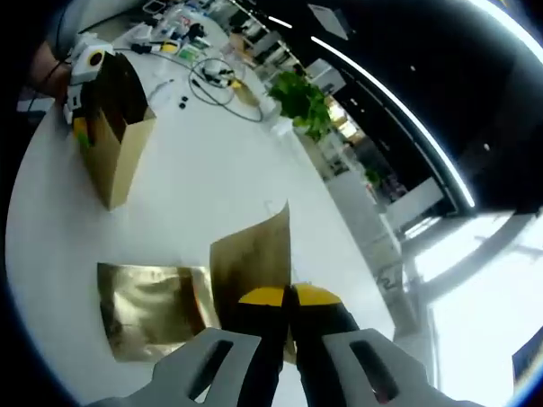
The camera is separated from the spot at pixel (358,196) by one thousand seventy millimetres.
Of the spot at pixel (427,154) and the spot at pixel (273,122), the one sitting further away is the spot at pixel (427,154).
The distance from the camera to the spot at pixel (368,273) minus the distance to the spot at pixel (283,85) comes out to one hundred twelve millimetres.
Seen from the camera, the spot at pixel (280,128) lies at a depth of nine hundred eight millimetres.
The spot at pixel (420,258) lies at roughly two thousand six hundred seventy-two millimetres from the camera.
